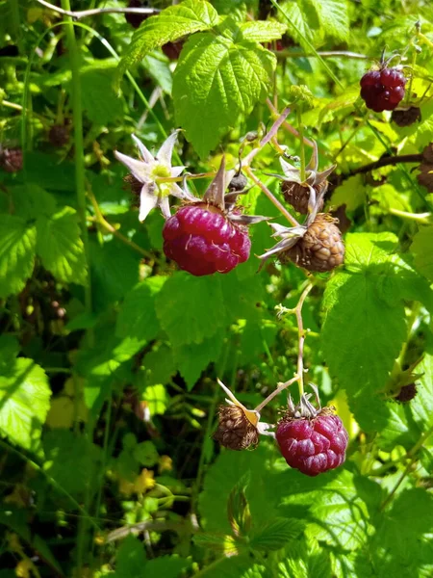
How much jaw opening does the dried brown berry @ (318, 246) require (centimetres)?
Roughly 1.1 cm.
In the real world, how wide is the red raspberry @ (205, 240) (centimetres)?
Roughly 1.7 cm.
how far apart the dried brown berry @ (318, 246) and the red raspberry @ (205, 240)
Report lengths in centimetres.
Roughly 2.3 cm.
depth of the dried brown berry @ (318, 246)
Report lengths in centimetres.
Roughly 17.3 cm.
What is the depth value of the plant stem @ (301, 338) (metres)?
Roughly 0.190 m.
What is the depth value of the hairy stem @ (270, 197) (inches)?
Roughly 6.9 in.
